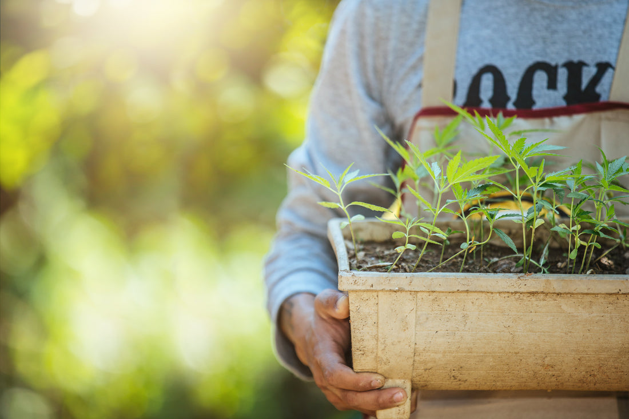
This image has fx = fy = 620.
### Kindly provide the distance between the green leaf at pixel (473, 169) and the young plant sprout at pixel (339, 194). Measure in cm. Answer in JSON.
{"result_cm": 13.7}

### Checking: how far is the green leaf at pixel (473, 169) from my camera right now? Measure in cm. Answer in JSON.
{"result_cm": 59.7}

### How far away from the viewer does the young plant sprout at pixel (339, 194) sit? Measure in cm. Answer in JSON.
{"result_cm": 63.8}

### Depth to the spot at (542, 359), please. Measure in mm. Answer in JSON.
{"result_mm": 650}

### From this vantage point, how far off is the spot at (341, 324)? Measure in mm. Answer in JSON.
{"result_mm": 755}

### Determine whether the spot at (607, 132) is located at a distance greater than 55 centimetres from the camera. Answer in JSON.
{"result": true}

